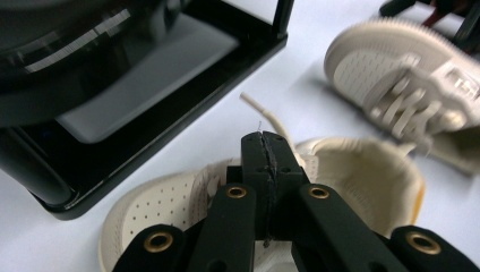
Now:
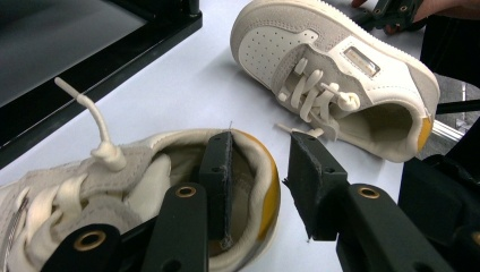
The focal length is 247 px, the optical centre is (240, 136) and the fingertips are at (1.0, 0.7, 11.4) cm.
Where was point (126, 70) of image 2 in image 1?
[232, 83]
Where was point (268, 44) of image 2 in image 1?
[367, 66]
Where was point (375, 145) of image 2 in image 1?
[466, 162]
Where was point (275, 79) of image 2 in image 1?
[369, 97]
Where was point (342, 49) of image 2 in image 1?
[445, 71]
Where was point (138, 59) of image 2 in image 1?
[241, 73]
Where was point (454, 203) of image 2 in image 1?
out of view
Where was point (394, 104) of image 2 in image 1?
out of view
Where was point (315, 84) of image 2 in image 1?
[414, 103]
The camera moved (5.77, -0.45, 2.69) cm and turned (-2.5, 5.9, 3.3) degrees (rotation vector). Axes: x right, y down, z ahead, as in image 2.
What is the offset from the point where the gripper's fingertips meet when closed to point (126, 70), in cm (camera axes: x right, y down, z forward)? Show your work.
In image 1: (232, 83)
Lens distortion: small
With the camera's turn undone = (232, 83) rotated by (2.5, -5.9, -3.3) degrees = (203, 72)
Disparity in x = 203 - 126 = 77 px
Pixels from centre = 203 - 240 = -37 px
Depth = (focal length · move right - pixels from centre · move ahead) / disparity = (247 · 5.77 - (-37) · 2.69) / 77 = (1425.19 - (-99.53)) / 77 = 1524.72 / 77 = 19.8 cm
Right of the camera = (x - centre x) · depth / focal length = (126 - 240) · 19.8 / 247 = -9.1 cm
Down from the camera = (y - centre y) · depth / focal length = (70 - 136) · 19.8 / 247 = -5.3 cm
Offset = (right, down, depth) - fingertips = (-9.1, -5.3, 19.8) - (1.0, 0.7, 11.4) = (-10.1, -6.0, 8.4) cm
Between the fingers? no
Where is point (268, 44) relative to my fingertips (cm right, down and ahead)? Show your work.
In image 1: (367, 66)
Lens distortion: small
With the camera's turn undone = (367, 66) rotated by (2.5, -5.9, -3.3) degrees = (334, 51)
Disparity in x = 334 - 268 = 66 px
Pixels from centre = 334 - 240 = 94 px
Depth = (focal length · move right - pixels from centre · move ahead) / disparity = (247 · 5.77 - 94 · 2.69) / 66 = (1425.19 - 252.86) / 66 = 1172.33 / 66 = 17.8 cm
Right of the camera = (x - centre x) · depth / focal length = (268 - 240) · 17.8 / 247 = 2.0 cm
Down from the camera = (y - centre y) · depth / focal length = (44 - 136) · 17.8 / 247 = -6.6 cm
Offset = (right, down, depth) - fingertips = (2.0, -6.6, 17.8) - (1.0, 0.7, 11.4) = (1.0, -7.3, 6.4) cm
Between the fingers? no
